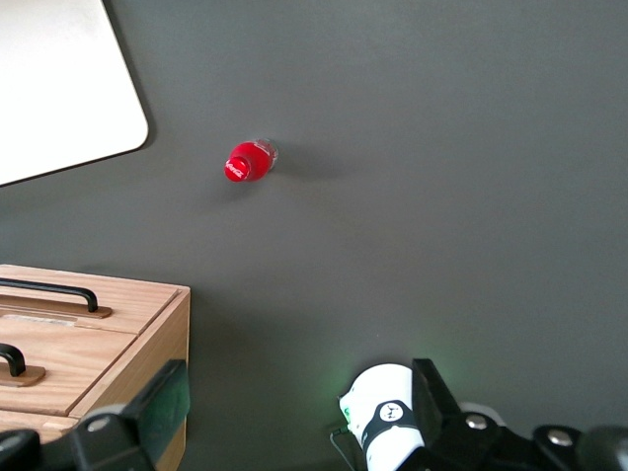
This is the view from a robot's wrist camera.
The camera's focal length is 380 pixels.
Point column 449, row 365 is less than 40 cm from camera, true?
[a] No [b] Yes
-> a
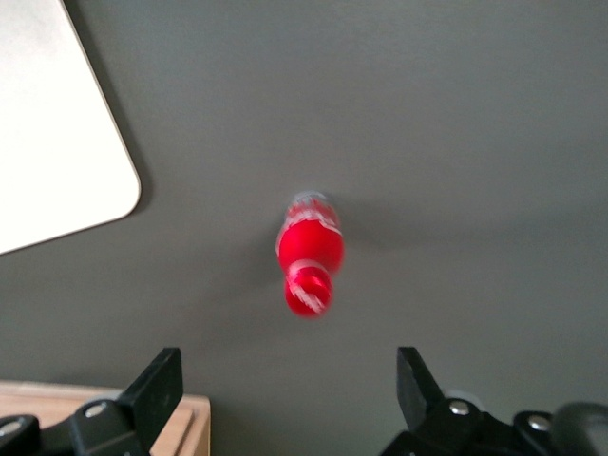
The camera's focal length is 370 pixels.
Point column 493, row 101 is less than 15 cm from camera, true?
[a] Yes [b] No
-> b
